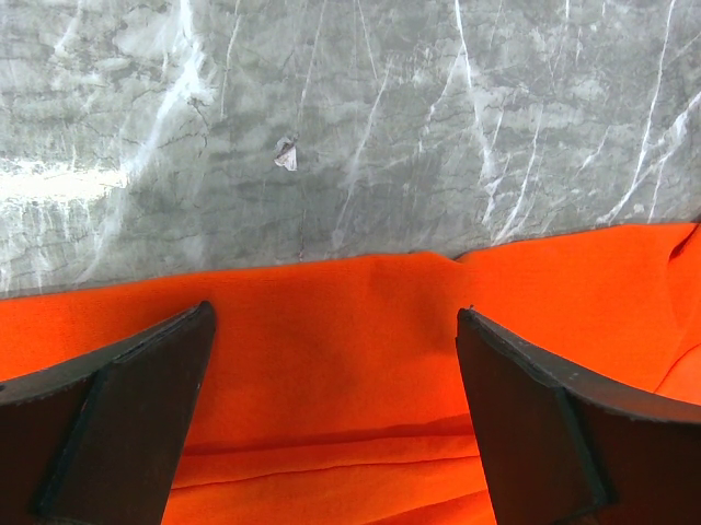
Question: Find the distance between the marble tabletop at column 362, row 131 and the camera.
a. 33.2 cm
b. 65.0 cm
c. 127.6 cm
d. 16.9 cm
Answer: d

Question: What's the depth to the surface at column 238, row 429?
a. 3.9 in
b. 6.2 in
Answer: b

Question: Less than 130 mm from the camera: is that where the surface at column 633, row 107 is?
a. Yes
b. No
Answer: b

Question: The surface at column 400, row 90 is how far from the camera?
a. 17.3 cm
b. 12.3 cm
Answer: a

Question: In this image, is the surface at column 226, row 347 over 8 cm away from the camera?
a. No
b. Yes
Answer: b

